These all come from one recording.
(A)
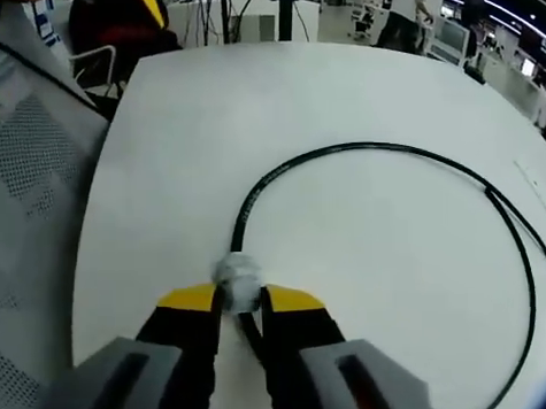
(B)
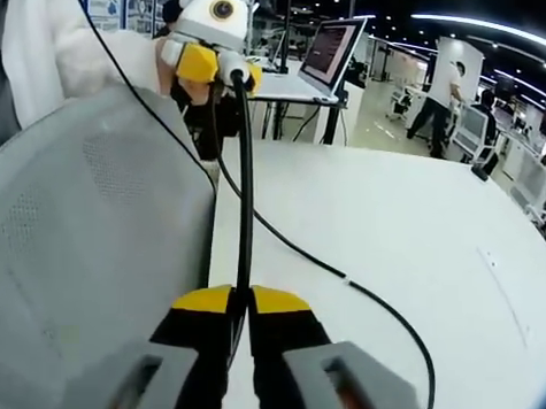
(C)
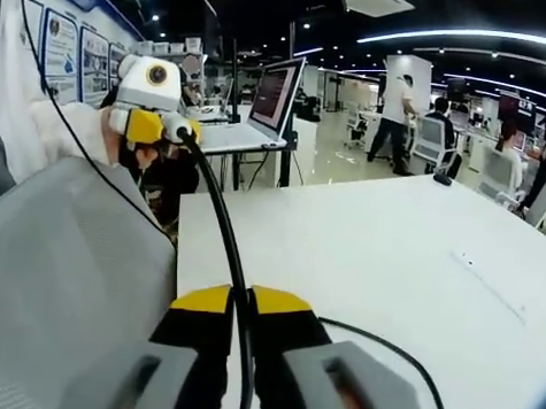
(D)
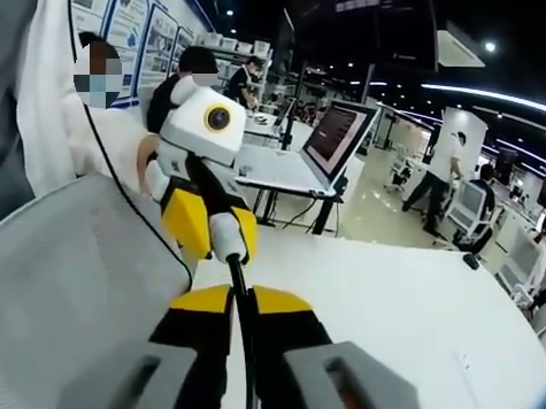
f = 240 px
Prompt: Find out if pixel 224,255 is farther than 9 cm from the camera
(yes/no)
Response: Yes.

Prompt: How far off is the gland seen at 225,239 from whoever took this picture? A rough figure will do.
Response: 14 cm.

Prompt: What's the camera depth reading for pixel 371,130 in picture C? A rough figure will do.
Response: 364 cm.

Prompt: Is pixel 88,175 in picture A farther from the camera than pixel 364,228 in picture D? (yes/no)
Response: No.

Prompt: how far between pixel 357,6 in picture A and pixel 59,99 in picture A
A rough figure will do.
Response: 453 cm.

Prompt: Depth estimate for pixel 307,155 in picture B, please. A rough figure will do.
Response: 62 cm.

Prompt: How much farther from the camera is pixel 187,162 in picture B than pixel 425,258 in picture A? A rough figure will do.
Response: 22 cm.

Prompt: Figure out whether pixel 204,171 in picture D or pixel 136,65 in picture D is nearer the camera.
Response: Pixel 204,171 in picture D.

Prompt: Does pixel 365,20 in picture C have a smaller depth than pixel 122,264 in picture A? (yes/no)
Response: No.

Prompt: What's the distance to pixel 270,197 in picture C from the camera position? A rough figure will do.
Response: 68 cm.

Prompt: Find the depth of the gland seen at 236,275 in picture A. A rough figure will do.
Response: 12 cm.

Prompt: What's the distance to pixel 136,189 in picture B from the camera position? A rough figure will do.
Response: 24 cm.

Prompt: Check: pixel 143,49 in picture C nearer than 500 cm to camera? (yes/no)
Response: Yes.

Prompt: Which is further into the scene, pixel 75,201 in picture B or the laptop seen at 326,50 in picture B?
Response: The laptop seen at 326,50 in picture B.

